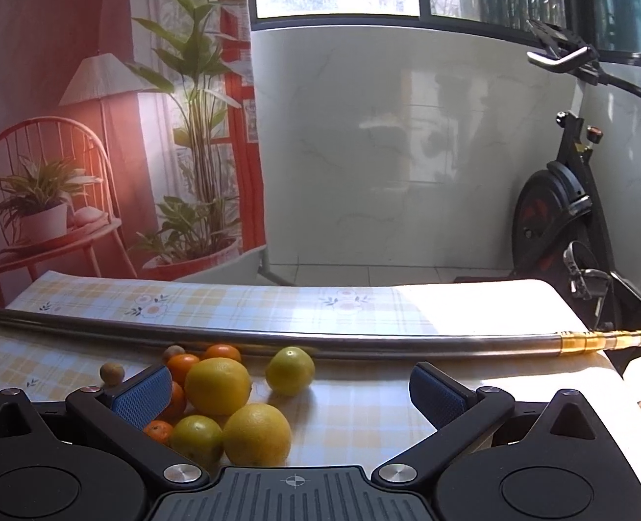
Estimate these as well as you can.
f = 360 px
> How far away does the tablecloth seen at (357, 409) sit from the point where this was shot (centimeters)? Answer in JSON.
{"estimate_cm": 32.1}
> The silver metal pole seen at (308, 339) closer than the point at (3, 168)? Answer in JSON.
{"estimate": true}
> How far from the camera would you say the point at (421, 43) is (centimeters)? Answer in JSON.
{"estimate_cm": 113.7}
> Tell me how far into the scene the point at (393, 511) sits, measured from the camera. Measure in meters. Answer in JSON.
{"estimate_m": 0.046}
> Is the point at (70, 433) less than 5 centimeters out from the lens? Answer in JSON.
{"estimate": false}
